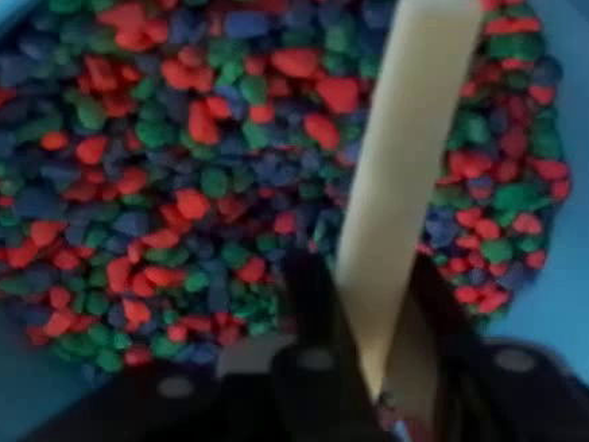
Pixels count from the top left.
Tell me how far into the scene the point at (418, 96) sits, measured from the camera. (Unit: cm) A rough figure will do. around 14cm
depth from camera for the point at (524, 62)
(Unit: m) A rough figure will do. around 0.23m
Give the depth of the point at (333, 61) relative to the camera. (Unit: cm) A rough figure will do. around 21cm
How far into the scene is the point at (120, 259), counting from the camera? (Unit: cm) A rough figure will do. around 24cm
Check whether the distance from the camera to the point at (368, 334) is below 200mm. yes
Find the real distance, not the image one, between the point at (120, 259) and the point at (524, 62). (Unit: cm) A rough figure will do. around 10cm
